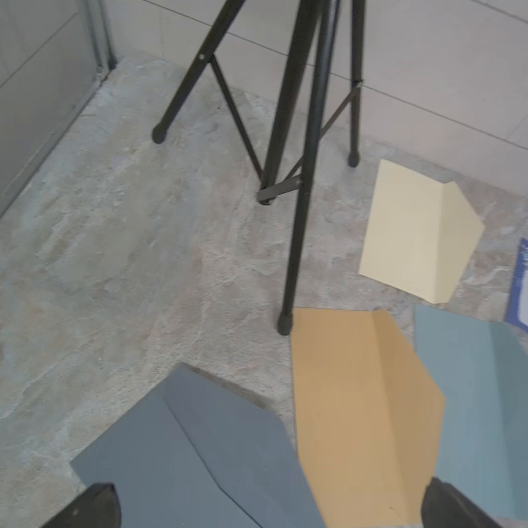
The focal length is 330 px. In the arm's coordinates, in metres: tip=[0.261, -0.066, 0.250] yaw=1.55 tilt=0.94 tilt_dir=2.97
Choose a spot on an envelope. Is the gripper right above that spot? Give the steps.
Envelope: pixel (221, 517)
Spot straight below the gripper: (216, 484)
Error right in the picture ≈ 0.007 m
Error up in the picture ≈ -0.025 m
Picture right, in the arm's axes = (cos(yaw), sin(yaw)) = (cos(1.55), sin(1.55)) = (0.021, 1.000)
Picture up, in the arm's axes = (-sin(yaw), cos(yaw)) = (-1.000, 0.021)
Move = error right × picture right + error up × picture up = 0.007 × (0.021, 1.000) + (-0.025) × (-1.000, 0.021) = (0.025, 0.006) m
Goal = tip + move = (0.261, -0.066) + (0.025, 0.006) = (0.286, -0.060) m
Distance to move = √(0.025² + 0.006²) = 0.026 m
Lined up (within 0.02 m)? 0.026 ≥ 0.02, so no
